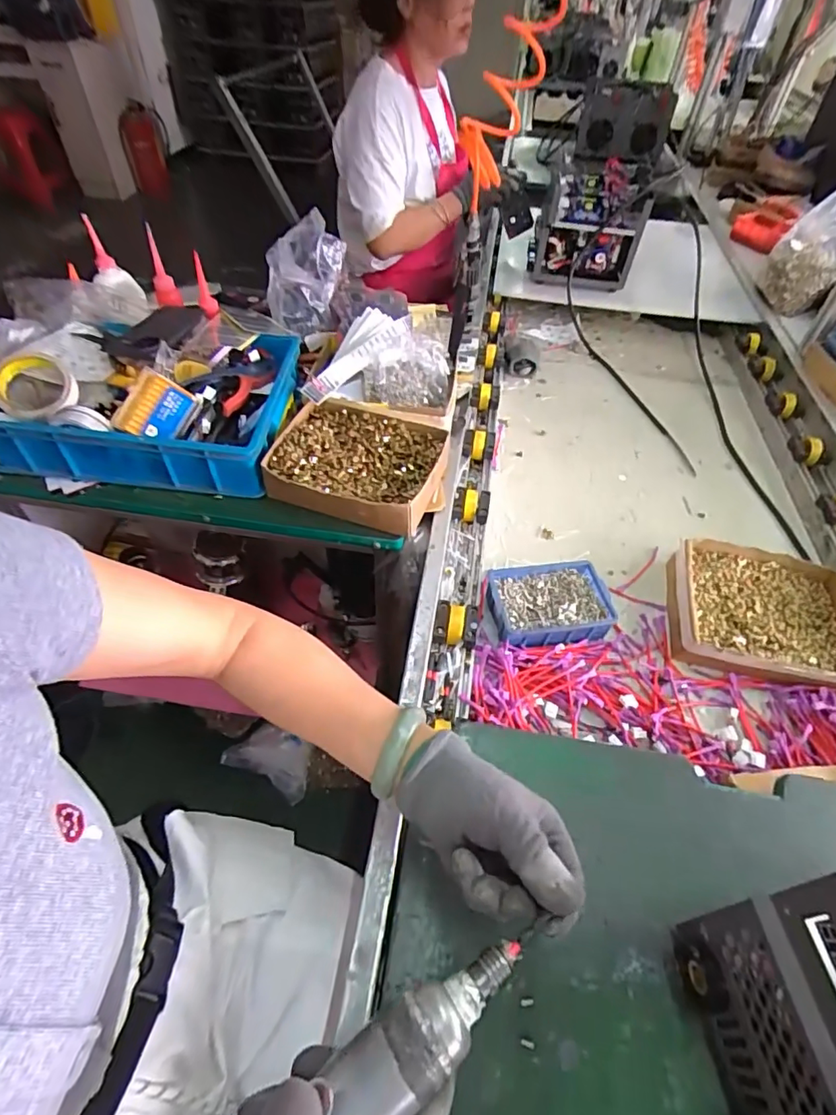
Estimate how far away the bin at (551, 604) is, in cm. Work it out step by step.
Endpoints: (488, 611), (610, 599)
True size ≈ 15.8 cm
Size in pixels = √((610 − 488)² + (611 − 599)²) = 123 px
Focal length ≈ 520 px
Distance from the camera = focal length × true size ÷ size in pixels = 520 × 15.8 ÷ 123 = 66.8 cm
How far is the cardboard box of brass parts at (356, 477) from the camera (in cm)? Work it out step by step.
Endpoints: (261, 461), (444, 499)
True size ≈ 25.4 cm
Size in pixels = √((444 − 261)² + (499 − 461)²) = 187 px
Distance from the camera = focal length × true size ÷ size in pixels = 520 × 25.4 ÷ 187 = 70.6 cm
